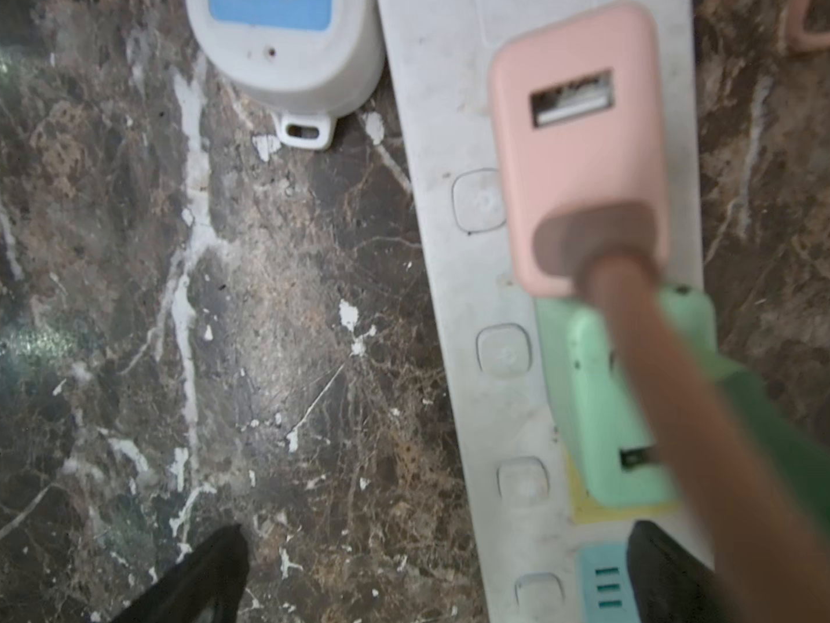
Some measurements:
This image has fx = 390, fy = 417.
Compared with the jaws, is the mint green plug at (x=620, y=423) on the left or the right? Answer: right
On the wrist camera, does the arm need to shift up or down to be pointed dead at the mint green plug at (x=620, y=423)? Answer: up
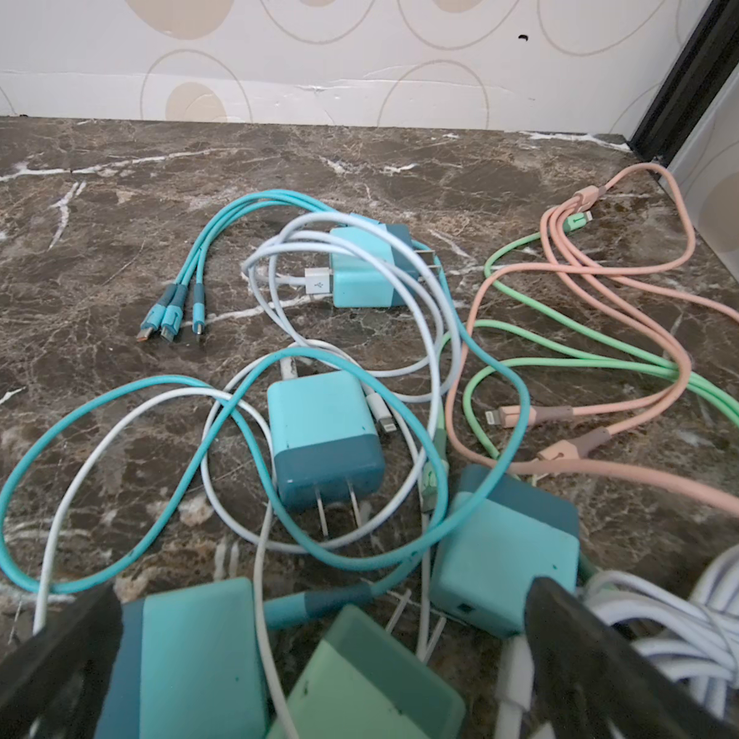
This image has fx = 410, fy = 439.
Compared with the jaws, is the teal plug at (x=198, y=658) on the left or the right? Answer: left
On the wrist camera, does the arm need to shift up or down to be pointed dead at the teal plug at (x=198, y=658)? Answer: down
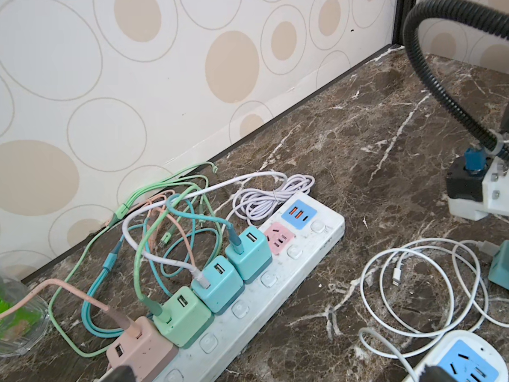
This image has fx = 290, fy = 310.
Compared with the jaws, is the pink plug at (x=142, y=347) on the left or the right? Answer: left
